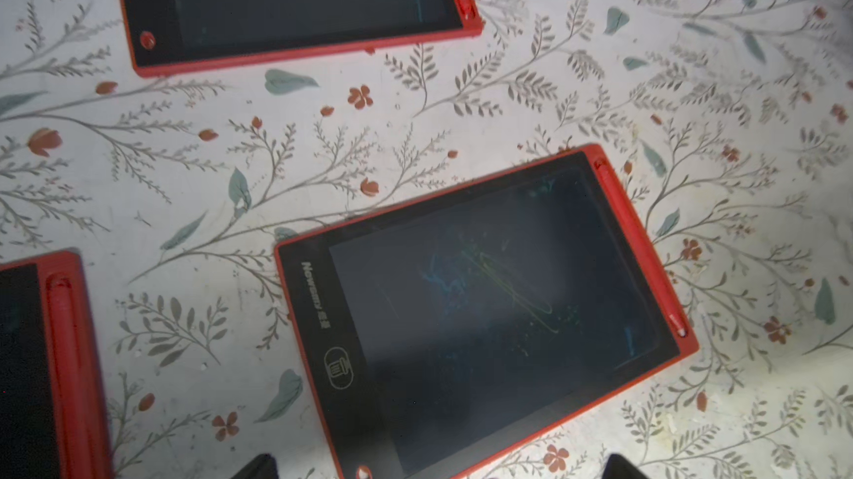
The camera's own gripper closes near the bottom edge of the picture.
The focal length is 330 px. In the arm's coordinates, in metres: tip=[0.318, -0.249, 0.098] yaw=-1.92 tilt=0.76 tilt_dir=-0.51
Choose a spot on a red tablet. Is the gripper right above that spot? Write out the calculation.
Red tablet: pixel (482, 306)
Spot straight below the gripper: (413, 430)
Error right in the picture ~ 0.039 m
Error up in the picture ~ 0.062 m
Picture right, in the arm's axes = (cos(yaw), sin(yaw)) = (cos(-1.92), sin(-1.92)) = (-0.342, -0.940)
Picture up, in the arm's axes = (-sin(yaw), cos(yaw)) = (0.940, -0.342)
Move = error right * picture right + error up * picture up = 0.039 * (-0.342, -0.940) + 0.062 * (0.940, -0.342) = (0.045, -0.058) m
Goal = tip + move = (0.318, -0.249) + (0.045, -0.058) = (0.363, -0.307) m
Distance to move = sqrt(0.045**2 + (-0.058)**2) = 0.073 m
Lined up (within 0.02 m)? 0.073 >= 0.02, so no
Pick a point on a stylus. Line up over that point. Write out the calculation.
Stylus: pixel (70, 383)
Spot straight below the gripper: (413, 430)
Error right in the picture ~ -0.159 m
Error up in the picture ~ 0.023 m
Picture right, in the arm's axes = (cos(yaw), sin(yaw)) = (cos(-1.92), sin(-1.92)) = (-0.342, -0.940)
Picture up, in the arm's axes = (-sin(yaw), cos(yaw)) = (0.940, -0.342)
Move = error right * picture right + error up * picture up = -0.159 * (-0.342, -0.940) + 0.023 * (0.940, -0.342) = (0.076, 0.142) m
Goal = tip + move = (0.318, -0.249) + (0.076, 0.142) = (0.394, -0.107) m
Distance to move = sqrt(0.076**2 + 0.142**2) = 0.161 m
Lined up to begin with (within 0.02 m)? 0.161 >= 0.02, so no
